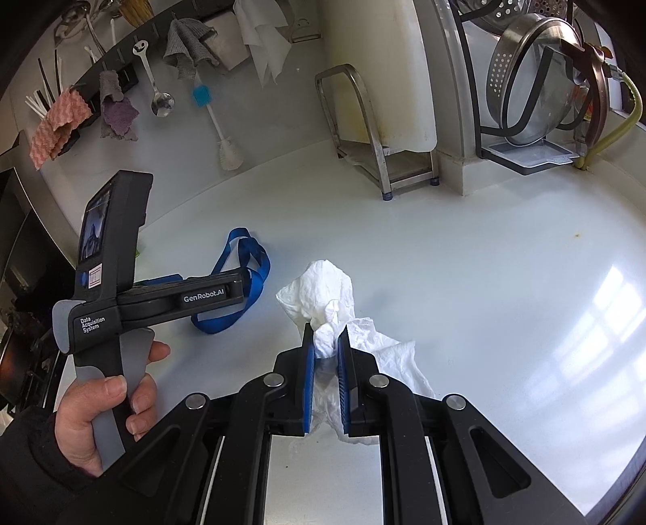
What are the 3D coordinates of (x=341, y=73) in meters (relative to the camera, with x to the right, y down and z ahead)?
(0.021, -0.244, 0.225)

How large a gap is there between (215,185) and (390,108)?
375 mm

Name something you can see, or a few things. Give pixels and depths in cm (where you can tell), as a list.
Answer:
- spoon (162,101): 27.0 cm
- colander rack (536,80)
- crumpled white tissue (323,291): 12.4 cm

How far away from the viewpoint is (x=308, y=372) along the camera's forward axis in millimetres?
82

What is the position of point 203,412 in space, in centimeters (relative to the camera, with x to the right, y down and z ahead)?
(-3.5, 4.0, 5.8)

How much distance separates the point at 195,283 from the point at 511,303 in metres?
0.220

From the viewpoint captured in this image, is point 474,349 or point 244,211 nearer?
point 474,349

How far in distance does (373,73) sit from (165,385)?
0.355m

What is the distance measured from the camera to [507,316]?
0.141 meters

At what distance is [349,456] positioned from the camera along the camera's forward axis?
0.115m

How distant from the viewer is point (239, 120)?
368 millimetres

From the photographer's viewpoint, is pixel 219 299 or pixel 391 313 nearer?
pixel 219 299

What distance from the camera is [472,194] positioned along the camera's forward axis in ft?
0.810

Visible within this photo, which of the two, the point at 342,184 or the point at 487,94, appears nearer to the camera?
the point at 487,94

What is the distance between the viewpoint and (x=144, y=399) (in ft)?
0.412

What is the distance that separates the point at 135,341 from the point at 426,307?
198mm

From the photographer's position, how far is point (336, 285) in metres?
0.127

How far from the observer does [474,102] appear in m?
0.179
